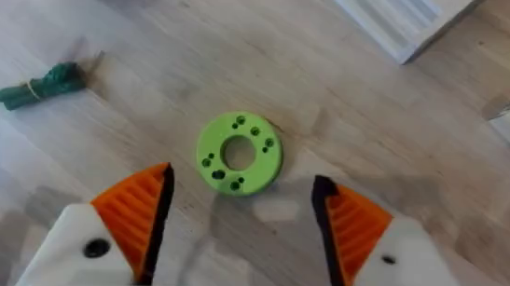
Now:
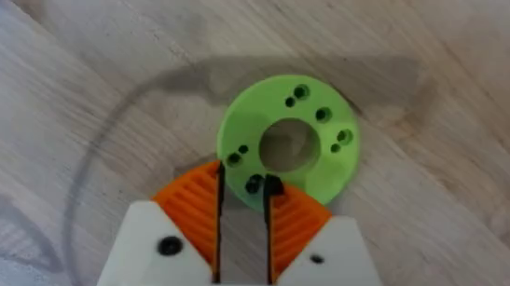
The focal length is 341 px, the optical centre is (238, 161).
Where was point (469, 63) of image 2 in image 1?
[347, 98]
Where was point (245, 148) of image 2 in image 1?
[212, 155]
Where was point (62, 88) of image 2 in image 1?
[114, 132]
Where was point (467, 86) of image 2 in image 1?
[348, 111]
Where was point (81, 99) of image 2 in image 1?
[124, 137]
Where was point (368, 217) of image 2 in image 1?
[299, 199]
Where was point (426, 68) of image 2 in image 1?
[320, 103]
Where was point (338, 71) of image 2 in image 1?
[267, 109]
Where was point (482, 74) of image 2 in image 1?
[356, 103]
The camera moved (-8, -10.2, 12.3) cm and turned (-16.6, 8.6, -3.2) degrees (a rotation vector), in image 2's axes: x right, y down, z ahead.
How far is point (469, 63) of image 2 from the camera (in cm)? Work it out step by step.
Match in image 1: (347, 98)
Lens distortion: small
With the camera's turn undone = (347, 98) rotated by (16.6, -8.6, 3.2) degrees = (307, -3)
Shift in x = 307 - 469 = -162 px
Pixels from centre = 307 - 238 = 69 px
Depth = (focal length * move right - pixels from centre * move ahead) / shift = (341 * (-8) - 69 * 12.3) / (-162) = (-2728 - 848.7) / (-162) = -3576.7 / (-162) = 22.1 cm
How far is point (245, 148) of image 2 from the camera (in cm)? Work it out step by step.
Match in image 1: (212, 155)
Lens distortion: small
With the camera's turn undone = (212, 155) rotated by (16.6, -8.6, 3.2) degrees = (160, 48)
Shift in y = 48 - 148 = -100 px
Pixels from centre = 48 - 161 = -113 px
Depth = (focal length * move down - pixels from centre * move ahead) / shift = (341 * (-10.2) - (-113) * 12.3) / (-100) = (-3478.2 - (-1389.9)) / (-100) = -2088.3 / (-100) = 20.9 cm
